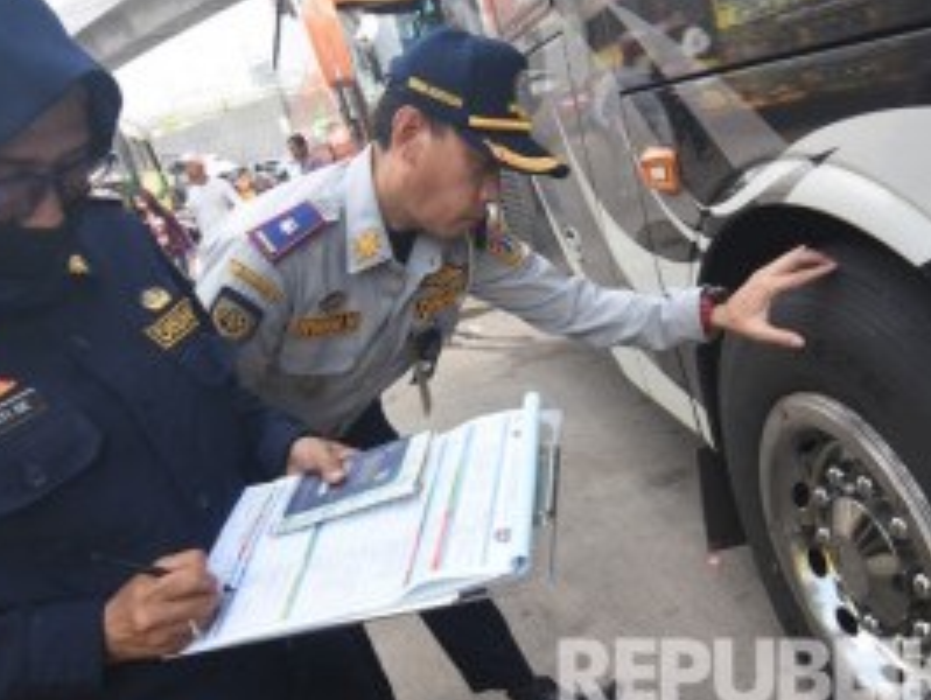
the sunglasses at (36,190) or the officer's cap at (474,96) in front: The sunglasses
estimated depth of the clipboard at (393,537): 112 cm
approx. length of the clipboard at (393,537): 38 cm
